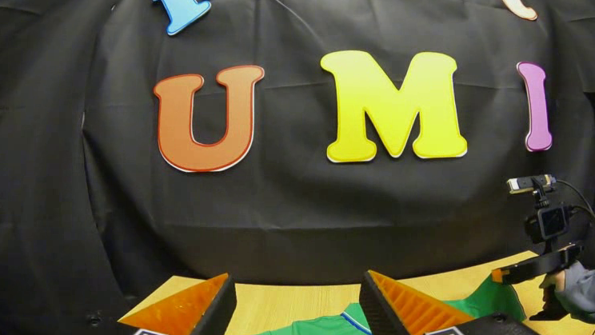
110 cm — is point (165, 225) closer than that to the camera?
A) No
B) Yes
B
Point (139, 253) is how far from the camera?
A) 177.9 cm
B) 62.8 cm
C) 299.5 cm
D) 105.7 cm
B
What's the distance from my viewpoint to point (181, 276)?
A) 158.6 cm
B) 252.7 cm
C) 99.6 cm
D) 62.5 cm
D
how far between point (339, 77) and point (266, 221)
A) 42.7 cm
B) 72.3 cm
A
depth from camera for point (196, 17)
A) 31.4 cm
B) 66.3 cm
B
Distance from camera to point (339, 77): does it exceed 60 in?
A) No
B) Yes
A
